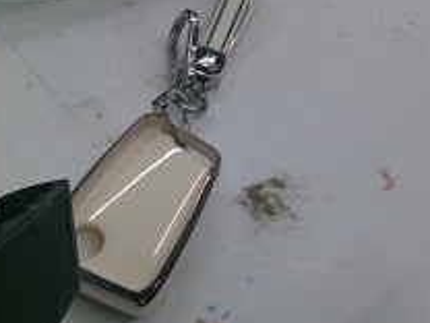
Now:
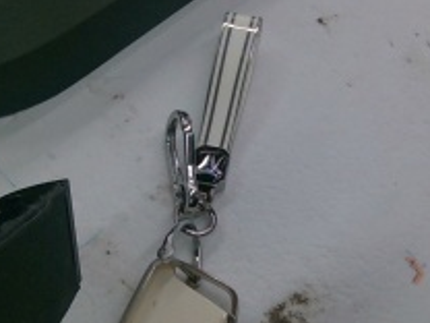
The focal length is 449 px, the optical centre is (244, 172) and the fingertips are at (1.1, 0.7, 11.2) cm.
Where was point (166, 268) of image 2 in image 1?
[155, 126]
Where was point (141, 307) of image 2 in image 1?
[125, 153]
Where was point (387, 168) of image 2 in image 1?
[369, 101]
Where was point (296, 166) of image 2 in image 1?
[286, 83]
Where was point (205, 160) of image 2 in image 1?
[205, 57]
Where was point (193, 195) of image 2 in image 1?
[190, 77]
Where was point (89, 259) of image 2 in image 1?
[80, 118]
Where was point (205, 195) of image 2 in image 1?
[200, 84]
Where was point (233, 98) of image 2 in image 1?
[235, 19]
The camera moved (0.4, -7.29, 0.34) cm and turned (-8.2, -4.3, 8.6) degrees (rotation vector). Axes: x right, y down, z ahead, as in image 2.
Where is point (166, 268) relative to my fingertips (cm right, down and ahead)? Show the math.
Same point in image 1: (155, 126)
Lens distortion: small
With the camera's turn undone = (155, 126) rotated by (8.2, 4.3, -8.6) degrees = (177, 72)
Disparity in y = 72 - 268 = -196 px
Pixels from centre = 72 - 172 = -100 px
Depth = (focal length * move down - pixels from centre * move ahead) / disparity = (449 * (-7.29) - (-100) * 0.34) / (-196) = (-3273.21 - (-34)) / (-196) = -3239.21 / (-196) = 16.5 cm
Right of the camera = (x - centre x) * depth / focal length = (166 - 244) * 16.5 / 449 = -2.9 cm
Down from the camera = (y - centre y) * depth / focal length = (268 - 172) * 16.5 / 449 = 3.5 cm
From the fingertips = (right, down, depth) - fingertips = (-2.9, 3.5, 16.5) - (1.1, 0.7, 11.2) = (-4.0, 2.8, 5.3) cm
Between the fingers? no
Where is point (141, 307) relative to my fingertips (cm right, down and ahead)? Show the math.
Same point in image 1: (125, 153)
Lens distortion: small
With the camera's turn undone = (125, 153) rotated by (8.2, 4.3, -8.6) degrees = (153, 104)
Disparity in y = 104 - 307 = -203 px
Pixels from centre = 104 - 172 = -68 px
Depth = (focal length * move down - pixels from centre * move ahead) / disparity = (449 * (-7.29) - (-68) * 0.34) / (-203) = (-3273.21 - (-23.12)) / (-203) = -3250.09 / (-203) = 16.0 cm
Right of the camera = (x - centre x) * depth / focal length = (141 - 244) * 16.0 / 449 = -3.7 cm
Down from the camera = (y - centre y) * depth / focal length = (307 - 172) * 16.0 / 449 = 4.8 cm
From the fingertips = (right, down, depth) - fingertips = (-3.7, 4.8, 16.0) - (1.1, 0.7, 11.2) = (-4.8, 4.1, 4.8) cm
Between the fingers? no
